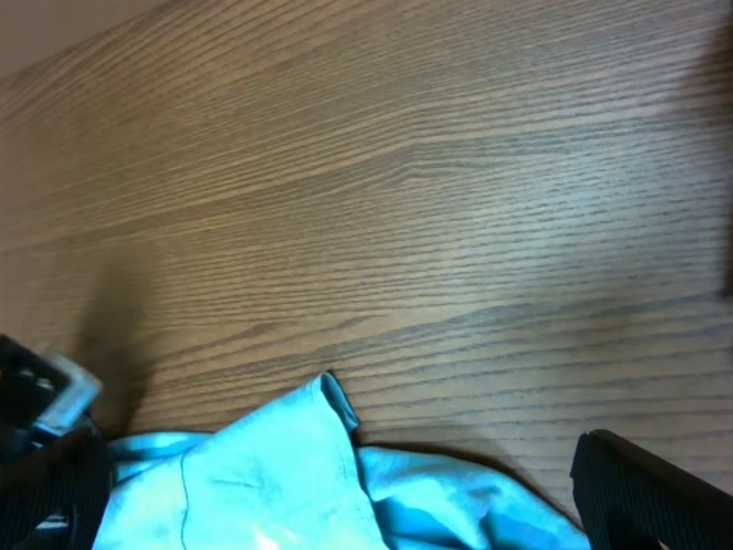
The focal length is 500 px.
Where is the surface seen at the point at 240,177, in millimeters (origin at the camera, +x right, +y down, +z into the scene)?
(-91, -70, 354)

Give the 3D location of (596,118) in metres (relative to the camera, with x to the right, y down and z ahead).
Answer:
(0.121, -0.082, 0.265)

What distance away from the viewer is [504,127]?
0.28 m

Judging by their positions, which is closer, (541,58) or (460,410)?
(541,58)

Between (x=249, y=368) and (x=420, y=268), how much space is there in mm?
148

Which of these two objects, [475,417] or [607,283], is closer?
[607,283]

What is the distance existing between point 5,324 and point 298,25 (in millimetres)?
405

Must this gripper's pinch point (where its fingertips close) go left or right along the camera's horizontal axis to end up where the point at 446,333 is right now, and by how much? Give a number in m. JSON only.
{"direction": "right", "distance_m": 0.053}

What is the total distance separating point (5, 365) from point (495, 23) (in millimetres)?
372

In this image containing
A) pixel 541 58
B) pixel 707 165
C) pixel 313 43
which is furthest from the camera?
pixel 313 43

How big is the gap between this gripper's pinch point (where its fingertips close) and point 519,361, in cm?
21.1

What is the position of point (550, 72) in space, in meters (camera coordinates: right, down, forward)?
(0.100, -0.110, 0.273)

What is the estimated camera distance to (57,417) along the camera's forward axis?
1.025 feet

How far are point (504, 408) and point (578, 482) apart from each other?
0.20 meters

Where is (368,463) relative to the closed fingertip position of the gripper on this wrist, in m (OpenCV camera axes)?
(0.006, 0.085, 0.219)

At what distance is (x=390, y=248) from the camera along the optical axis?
0.31m

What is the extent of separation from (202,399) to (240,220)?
141 mm

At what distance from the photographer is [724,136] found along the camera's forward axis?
24.5cm

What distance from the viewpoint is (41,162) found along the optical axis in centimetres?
43.9

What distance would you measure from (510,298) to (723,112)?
0.13 metres

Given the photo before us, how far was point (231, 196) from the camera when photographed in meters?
0.36

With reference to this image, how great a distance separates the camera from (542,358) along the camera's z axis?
0.28 meters

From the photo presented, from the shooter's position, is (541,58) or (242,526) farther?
(242,526)

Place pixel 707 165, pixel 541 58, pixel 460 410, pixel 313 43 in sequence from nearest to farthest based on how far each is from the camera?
1. pixel 707 165
2. pixel 541 58
3. pixel 460 410
4. pixel 313 43

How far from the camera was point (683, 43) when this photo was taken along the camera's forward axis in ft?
0.82

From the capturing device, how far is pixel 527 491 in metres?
0.28

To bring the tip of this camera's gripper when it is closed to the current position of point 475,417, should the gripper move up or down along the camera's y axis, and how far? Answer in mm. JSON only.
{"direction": "down", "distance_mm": 50}
